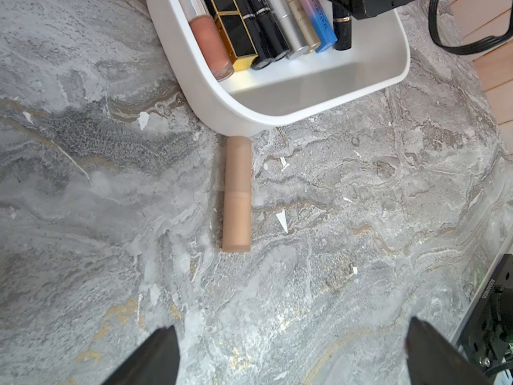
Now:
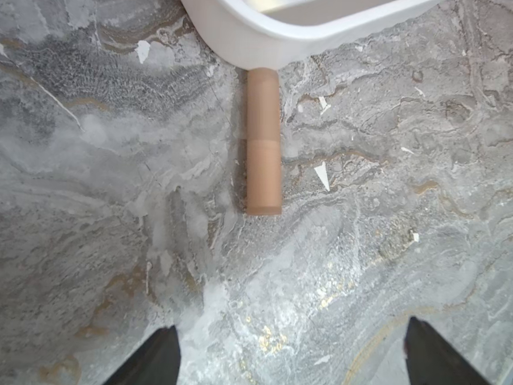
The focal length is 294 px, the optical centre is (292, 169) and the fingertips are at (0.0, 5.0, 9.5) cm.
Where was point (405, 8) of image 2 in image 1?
[344, 102]
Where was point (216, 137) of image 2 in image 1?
[199, 189]
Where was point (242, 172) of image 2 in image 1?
[219, 217]
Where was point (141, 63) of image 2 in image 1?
[142, 129]
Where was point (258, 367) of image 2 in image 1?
[227, 384]
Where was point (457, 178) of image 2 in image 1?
[386, 222]
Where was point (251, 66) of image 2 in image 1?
[230, 134]
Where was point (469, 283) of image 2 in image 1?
[396, 307]
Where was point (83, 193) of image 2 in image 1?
[88, 236]
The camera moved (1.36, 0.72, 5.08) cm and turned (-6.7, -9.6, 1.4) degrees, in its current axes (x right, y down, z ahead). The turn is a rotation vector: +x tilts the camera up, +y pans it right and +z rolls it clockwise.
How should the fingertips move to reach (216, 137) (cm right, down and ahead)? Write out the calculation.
Same point in image 1: (199, 189)
Lens distortion: small
Without the rotation = (199, 189) rotated by (6.7, 9.6, -1.4) degrees = (251, 156)
Parallax in x = 251 − 216 = 35 px
Pixels from centre = 251 − 292 = -41 px
Depth = (focal length × move right − pixels from centre × move ahead) / parallax = (294 × 1.36 − (-41) × 5.08) / 35 = (399.84 − (-208.28)) / 35 = 608.12 / 35 = 17.4 cm
Right of the camera = (x − centre x) × depth / focal length = (216 − 292) × 17.4 / 294 = -4.5 cm
Down from the camera = (y − centre y) × depth / focal length = (137 − 169) × 17.4 / 294 = -1.9 cm
From the fingertips = (right, down, depth) − fingertips = (-4.5, -1.9, 17.4) − (0.0, 5.0, 9.5) = (-4.5, -6.9, 7.9) cm
Is that point where the fingertips would close? no
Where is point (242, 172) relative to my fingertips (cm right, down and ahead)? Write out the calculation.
Same point in image 1: (219, 217)
Lens distortion: small
Without the rotation = (219, 217) rotated by (6.7, 9.6, -1.4) degrees = (271, 182)
Parallax in x = 271 − 242 = 29 px
Pixels from centre = 271 − 292 = -21 px
Depth = (focal length × move right − pixels from centre × move ahead) / parallax = (294 × 1.36 − (-21) × 5.08) / 29 = (399.84 − (-106.68)) / 29 = 506.52 / 29 = 17.5 cm
Right of the camera = (x − centre x) × depth / focal length = (242 − 292) × 17.5 / 294 = -3.0 cm
Down from the camera = (y − centre y) × depth / focal length = (172 − 169) × 17.5 / 294 = 0.2 cm
From the fingertips = (right, down, depth) − fingertips = (-3.0, 0.2, 17.5) − (0.0, 5.0, 9.5) = (-3.0, -4.8, 8.0) cm
Is that point where the fingertips would close? no
